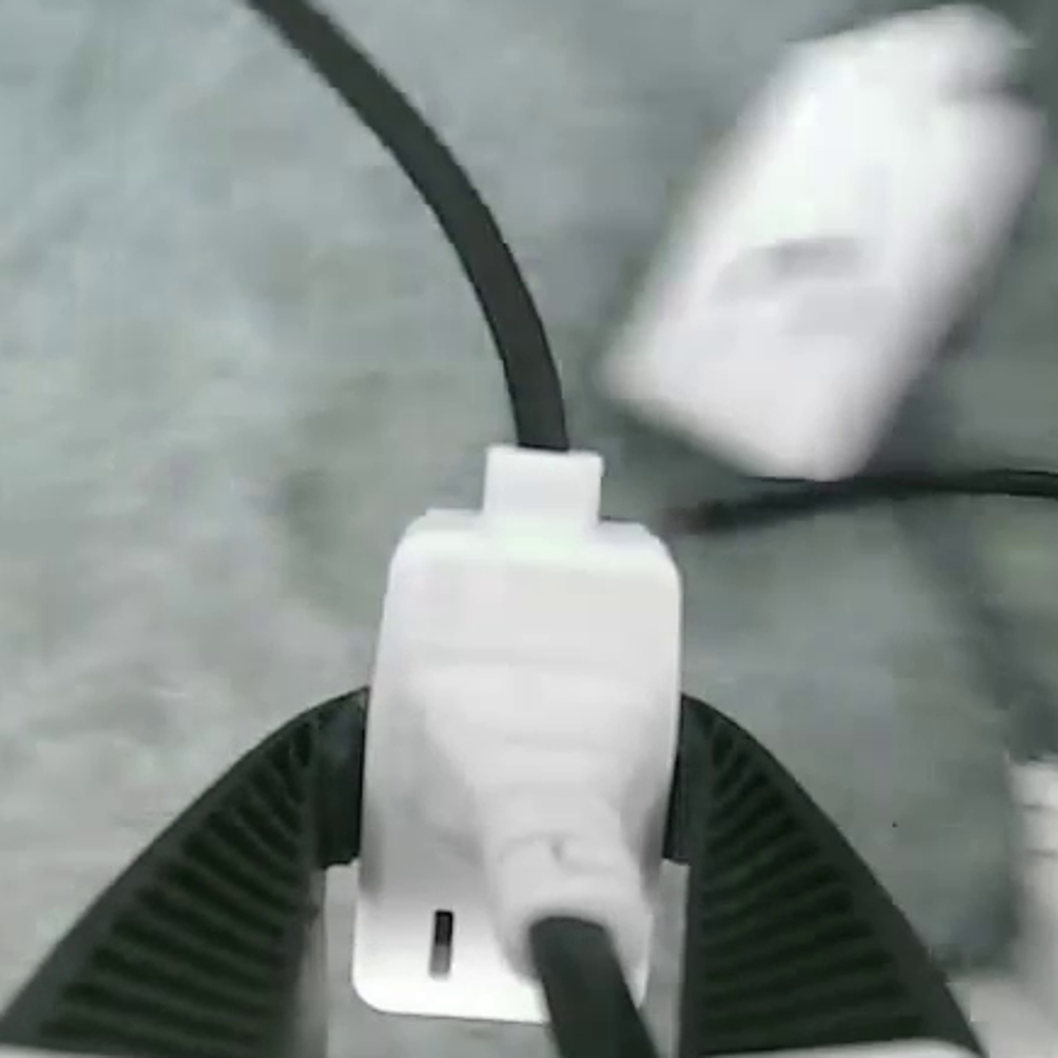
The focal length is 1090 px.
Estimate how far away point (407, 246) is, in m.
0.156
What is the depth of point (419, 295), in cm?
15.8
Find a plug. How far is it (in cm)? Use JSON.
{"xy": [842, 232], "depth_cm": 13.3}
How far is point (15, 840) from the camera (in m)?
0.183
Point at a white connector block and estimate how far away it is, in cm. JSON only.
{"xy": [529, 662], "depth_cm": 11.5}
